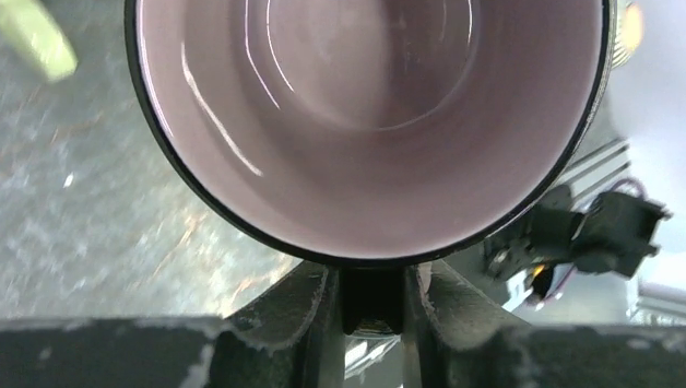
* **viewer distance to the mauve mug @ 368,70:** 5.3 in
* **viewer distance to the spot at pixel 415,144:** 5.0 in
* **viewer distance to the spot at pixel 47,367:** 1.4 in
* **viewer distance to the spot at pixel 413,112:** 5.3 in
* **viewer distance to the spot at pixel 630,199:** 19.3 in
